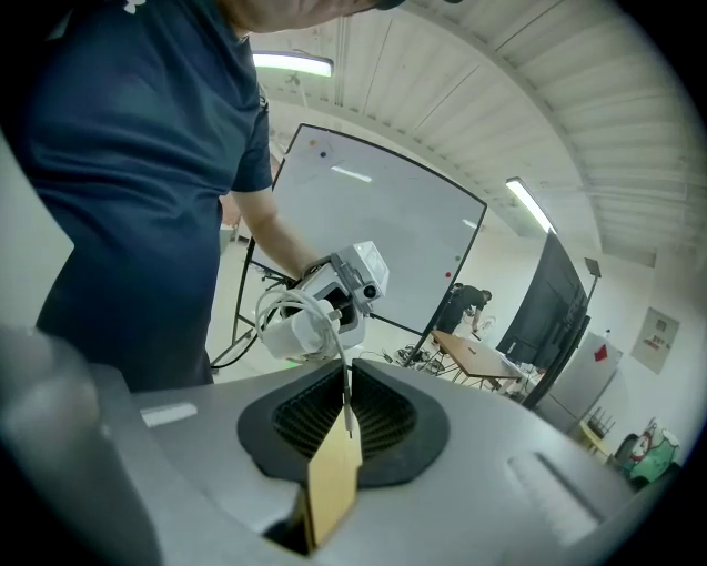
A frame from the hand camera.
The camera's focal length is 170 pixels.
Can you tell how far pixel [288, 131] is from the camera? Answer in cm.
273.6 centimeters, roughly.

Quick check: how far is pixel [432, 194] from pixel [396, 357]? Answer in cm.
The distance is about 190.8 centimeters.

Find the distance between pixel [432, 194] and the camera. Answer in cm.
Approximately 78.7 centimeters.

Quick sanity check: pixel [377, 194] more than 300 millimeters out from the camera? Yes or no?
Yes.

